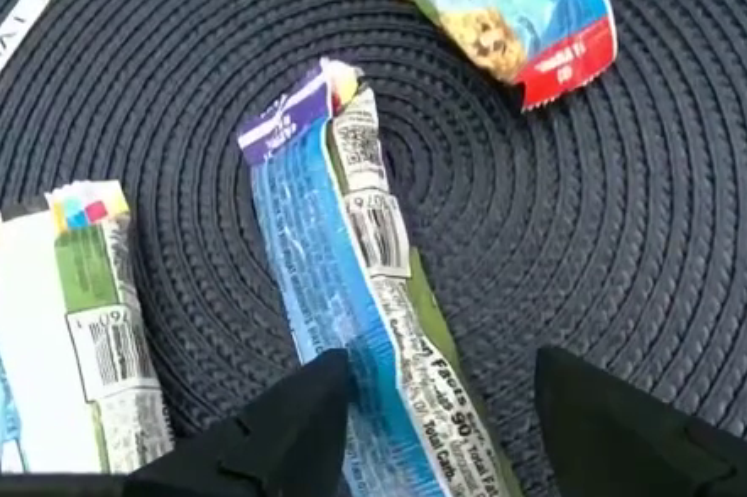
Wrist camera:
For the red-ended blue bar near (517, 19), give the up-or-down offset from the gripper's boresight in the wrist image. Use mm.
up 69 millimetres

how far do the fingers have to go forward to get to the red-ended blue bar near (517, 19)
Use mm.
44 millimetres

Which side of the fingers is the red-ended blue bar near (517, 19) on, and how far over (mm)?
right 18 millimetres

